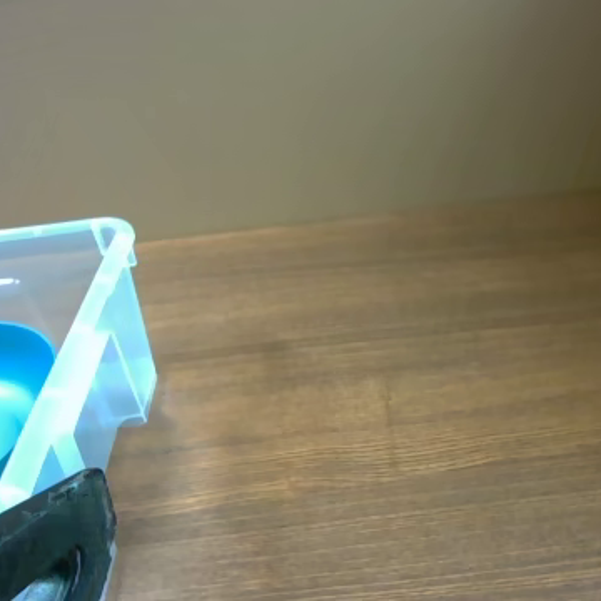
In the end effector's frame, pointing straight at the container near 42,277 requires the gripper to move down.
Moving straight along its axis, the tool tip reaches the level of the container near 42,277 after 31.2 cm.
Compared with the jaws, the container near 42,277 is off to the left.
